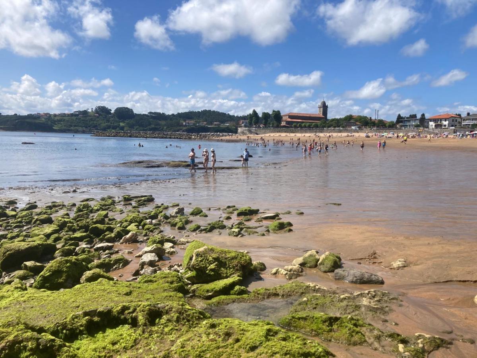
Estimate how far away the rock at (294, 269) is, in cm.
622.7
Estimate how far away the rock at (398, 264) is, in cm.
649.6
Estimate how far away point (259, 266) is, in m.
6.39
